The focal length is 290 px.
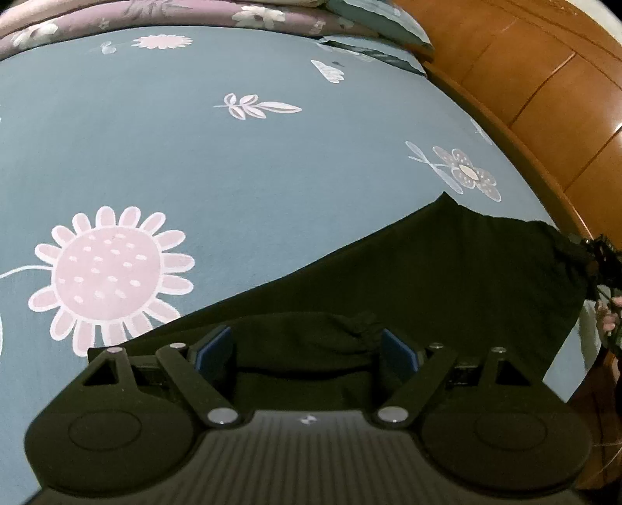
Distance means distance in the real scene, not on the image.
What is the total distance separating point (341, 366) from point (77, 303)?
0.193 meters

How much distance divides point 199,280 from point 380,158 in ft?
0.974

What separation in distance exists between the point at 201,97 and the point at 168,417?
414 millimetres

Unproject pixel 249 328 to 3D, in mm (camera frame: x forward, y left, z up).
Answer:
(170, 35, -40)

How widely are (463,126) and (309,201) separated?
2.035ft

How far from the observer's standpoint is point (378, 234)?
273 mm

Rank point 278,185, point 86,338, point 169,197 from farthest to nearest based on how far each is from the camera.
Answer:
point 278,185
point 169,197
point 86,338

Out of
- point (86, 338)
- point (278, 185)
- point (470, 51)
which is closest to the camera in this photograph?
point (86, 338)

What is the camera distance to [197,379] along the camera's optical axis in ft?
0.248

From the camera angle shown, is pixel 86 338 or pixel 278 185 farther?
pixel 278 185

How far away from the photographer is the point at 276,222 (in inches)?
10.18

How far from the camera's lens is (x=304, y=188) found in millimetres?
294

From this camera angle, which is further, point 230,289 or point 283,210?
point 283,210

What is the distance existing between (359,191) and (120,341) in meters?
0.278

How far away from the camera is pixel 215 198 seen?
252 mm

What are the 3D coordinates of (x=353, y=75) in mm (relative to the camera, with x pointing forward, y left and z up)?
(571, -106, 436)

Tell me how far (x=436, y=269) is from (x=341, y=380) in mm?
163

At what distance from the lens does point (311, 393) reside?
0.167 m

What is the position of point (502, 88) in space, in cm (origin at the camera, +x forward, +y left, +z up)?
(61.3, -59.3, 53.0)

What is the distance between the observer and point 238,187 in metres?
0.267

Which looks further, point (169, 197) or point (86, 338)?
point (169, 197)

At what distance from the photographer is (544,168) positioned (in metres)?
0.547

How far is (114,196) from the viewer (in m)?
0.219
